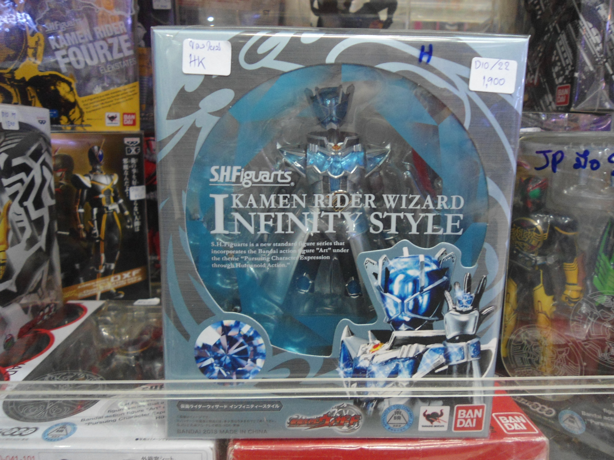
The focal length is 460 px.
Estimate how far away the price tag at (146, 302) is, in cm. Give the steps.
Endpoints: (134, 301), (160, 301)
Physical size ≈ 2.5 cm
Apparent size = 160 - 134 = 26 px
Distance from the camera = focal length * physical size / apparent size = 460 * 2.5 / 26 = 44.2 cm
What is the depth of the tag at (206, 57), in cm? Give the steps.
Endpoints: (182, 57), (231, 57)
Physical size ≈ 2.2 cm
Apparent size = 231 - 182 = 49 px
Distance from the camera = focal length * physical size / apparent size = 460 * 2.2 / 49 = 20.7 cm
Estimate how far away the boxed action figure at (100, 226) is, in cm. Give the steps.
Endpoints: (96, 132), (104, 298)
Physical size ≈ 18.7 cm
Apparent size = sqrt((104 - 96)^2 + (298 - 132)^2) = 166 px
Distance from the camera = focal length * physical size / apparent size = 460 * 18.7 / 166 = 51.8 cm
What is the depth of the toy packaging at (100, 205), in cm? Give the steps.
Endpoints: (97, 132), (106, 298)
Physical size ≈ 18.7 cm
Apparent size = sqrt((106 - 97)^2 + (298 - 132)^2) = 166 px
Distance from the camera = focal length * physical size / apparent size = 460 * 18.7 / 166 = 51.8 cm
